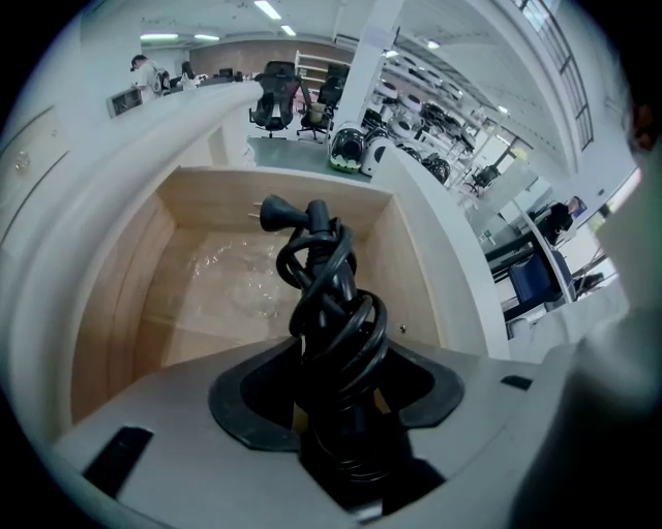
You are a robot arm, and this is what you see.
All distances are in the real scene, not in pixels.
* **direct distance the spot at (385, 253)–the spot at (467, 263):** 8.0 cm
* **the spot at (385, 186) depth from viewpoint:** 16.8 cm
* **closest between the spot at (236, 216) and the spot at (354, 165):** The spot at (236, 216)
* **the spot at (236, 139) camera range:** 15.9 cm
* **d(the spot at (390, 256), the spot at (385, 186)):** 8.7 cm
* **camera range to the spot at (467, 263):** 8.2 cm
